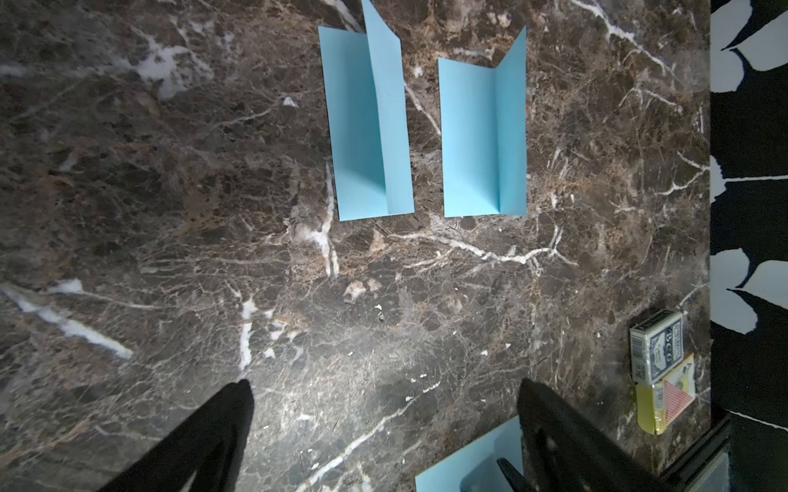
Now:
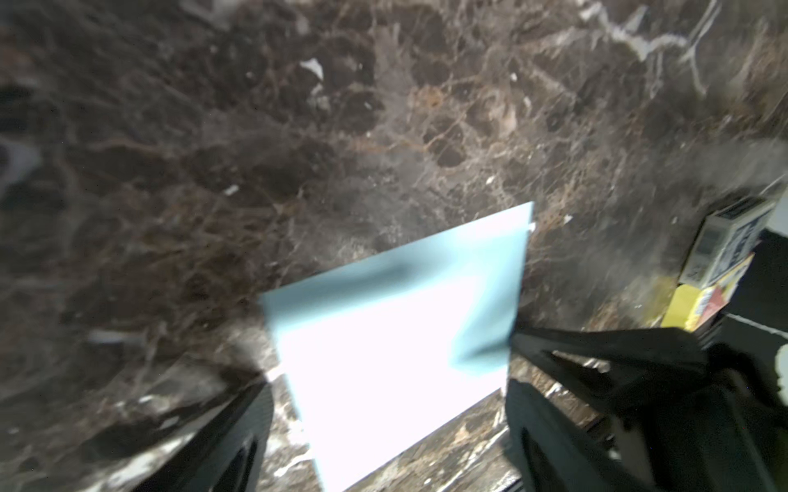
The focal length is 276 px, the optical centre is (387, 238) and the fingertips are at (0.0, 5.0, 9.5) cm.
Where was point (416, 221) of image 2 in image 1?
[421, 357]
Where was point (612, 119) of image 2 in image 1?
[517, 291]
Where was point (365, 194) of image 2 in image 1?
[397, 348]
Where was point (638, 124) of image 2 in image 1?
[536, 289]
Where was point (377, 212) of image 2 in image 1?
[402, 355]
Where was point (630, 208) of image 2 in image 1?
[553, 333]
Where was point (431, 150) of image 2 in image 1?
[424, 325]
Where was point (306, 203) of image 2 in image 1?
[375, 354]
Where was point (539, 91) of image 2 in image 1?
[470, 290]
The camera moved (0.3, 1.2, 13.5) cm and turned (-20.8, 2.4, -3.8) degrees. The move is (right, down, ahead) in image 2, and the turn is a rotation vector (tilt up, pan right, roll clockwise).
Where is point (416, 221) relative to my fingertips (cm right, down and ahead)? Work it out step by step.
Match in image 1: (421, 357)
Lens distortion: small, but non-square pixels can throw off triangulation
Depth ≈ 10.1 cm
Right of the camera = (x - centre x) × depth / focal length = (416 - 387) × 10.1 / 276 = 1.1 cm
Down from the camera = (y - centre y) × depth / focal length = (221 - 238) × 10.1 / 276 = -0.6 cm
From the fingertips = (right, down, depth) - fingertips = (1.1, -0.6, 10.1) - (0.0, 5.0, 9.5) = (1.1, -5.6, 0.6) cm
Would the fingertips close on that exact spot? no
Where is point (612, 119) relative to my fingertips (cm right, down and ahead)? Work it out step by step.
Match in image 1: (517, 291)
Lens distortion: small
With the camera's turn undone = (517, 291) rotated by (20.8, -2.4, 3.8) degrees = (502, 198)
Disparity in x = 502 - 612 = -110 px
Pixels from centre = 502 - 387 = 115 px
Depth = (focal length × move right - pixels from centre × move ahead) / disparity = (276 × 0.3 - 115 × 13.5) / (-110) = (82.8 - 1552.5) / (-110) = -1469.7 / (-110) = 13.4 cm
Right of the camera ≈ 11.0 cm
Down from the camera ≈ -5.4 cm
From the fingertips = (right, down, depth) - fingertips = (11.0, -5.4, 13.4) - (0.0, 5.0, 9.5) = (11.0, -10.4, 3.9) cm
Would the fingertips close on that exact spot? no
